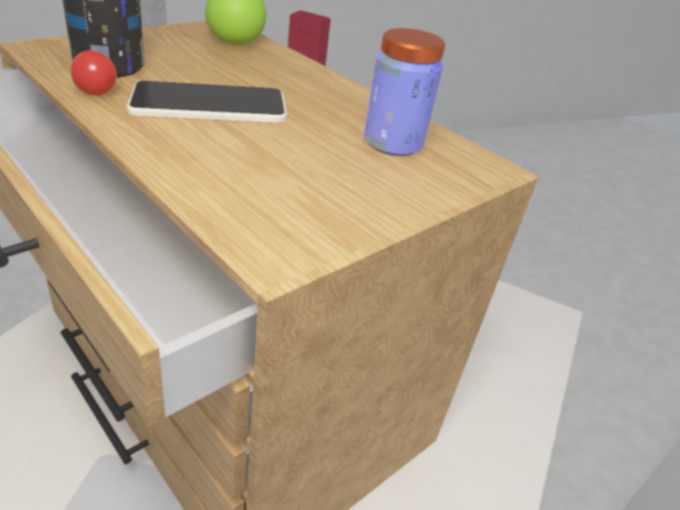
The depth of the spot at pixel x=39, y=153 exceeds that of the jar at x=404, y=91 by 5 inches.
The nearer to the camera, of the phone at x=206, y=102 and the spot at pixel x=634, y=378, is the phone at x=206, y=102.
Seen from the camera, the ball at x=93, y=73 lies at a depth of 21 inches.
